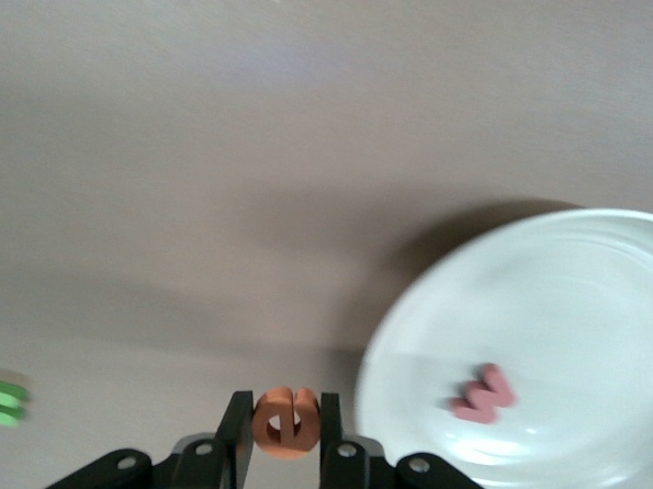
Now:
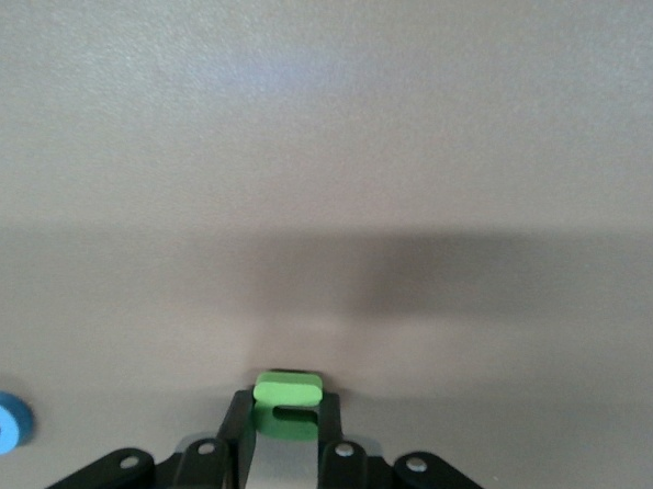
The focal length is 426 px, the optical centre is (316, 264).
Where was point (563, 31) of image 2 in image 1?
[163, 210]
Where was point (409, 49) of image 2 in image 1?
[65, 200]
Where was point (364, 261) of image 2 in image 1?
[41, 320]
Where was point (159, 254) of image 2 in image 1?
out of view
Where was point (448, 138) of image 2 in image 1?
[92, 258]
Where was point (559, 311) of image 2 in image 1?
[168, 372]
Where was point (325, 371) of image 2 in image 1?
[18, 380]
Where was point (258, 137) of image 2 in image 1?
out of view
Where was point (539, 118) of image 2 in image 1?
[150, 258]
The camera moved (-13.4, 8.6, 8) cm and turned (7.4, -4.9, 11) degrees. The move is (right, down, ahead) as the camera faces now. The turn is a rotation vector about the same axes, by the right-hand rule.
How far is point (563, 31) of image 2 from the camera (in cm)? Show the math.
In image 1: (163, 210)
Lens distortion: small
With the camera's turn undone = (163, 210) rotated by (-7.4, 4.9, -11) degrees = (201, 291)
Disparity in x = 201 - 563 = -362 px
Pixels from centre = 201 - 316 = -115 px
Depth = (focal length * move right - pixels from centre * move ahead) / disparity = (426 * (-13.4) - (-115) * 8) / (-362) = (-5708.4 - (-920)) / (-362) = -4788.4 / (-362) = 13.2 cm
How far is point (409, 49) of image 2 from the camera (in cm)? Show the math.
In image 1: (65, 200)
Lens distortion: small
With the camera's turn undone = (65, 200) rotated by (-7.4, 4.9, -11) degrees = (111, 300)
Disparity in x = 111 - 409 = -298 px
Pixels from centre = 111 - 316 = -205 px
Depth = (focal length * move right - pixels from centre * move ahead) / disparity = (426 * (-13.4) - (-205) * 8) / (-298) = (-5708.4 - (-1640)) / (-298) = -4068.4 / (-298) = 13.7 cm
